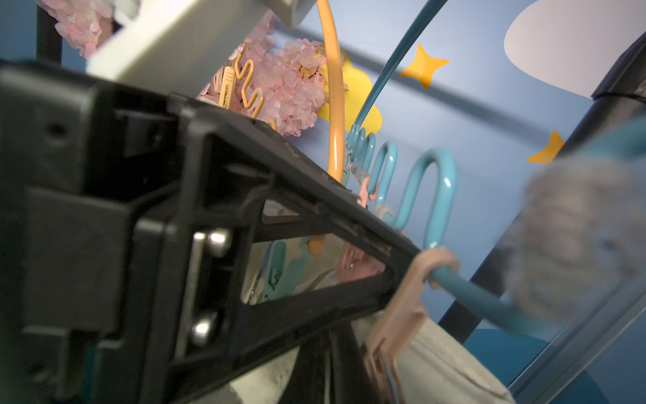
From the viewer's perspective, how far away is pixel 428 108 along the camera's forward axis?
1.339 feet

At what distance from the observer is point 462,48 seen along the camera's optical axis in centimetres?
37.4

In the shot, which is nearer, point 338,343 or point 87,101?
point 87,101

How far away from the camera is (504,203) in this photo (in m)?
0.41

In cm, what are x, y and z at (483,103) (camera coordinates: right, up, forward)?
(27.0, 13.7, 38.1)

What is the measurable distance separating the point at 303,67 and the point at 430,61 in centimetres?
22.5

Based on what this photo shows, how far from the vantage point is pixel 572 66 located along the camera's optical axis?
0.34 meters

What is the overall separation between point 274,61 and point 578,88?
0.48m

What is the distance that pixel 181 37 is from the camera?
0.241ft

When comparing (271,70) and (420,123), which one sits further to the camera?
(420,123)

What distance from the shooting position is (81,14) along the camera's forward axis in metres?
0.26

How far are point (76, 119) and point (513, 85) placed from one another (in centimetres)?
49.9

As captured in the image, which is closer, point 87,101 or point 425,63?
point 87,101

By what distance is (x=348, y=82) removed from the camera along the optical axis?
0.45 m

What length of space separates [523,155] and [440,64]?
0.662 ft

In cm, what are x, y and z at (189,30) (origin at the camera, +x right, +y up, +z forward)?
(-4.4, 4.9, 7.4)

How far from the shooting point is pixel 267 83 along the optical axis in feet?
1.23
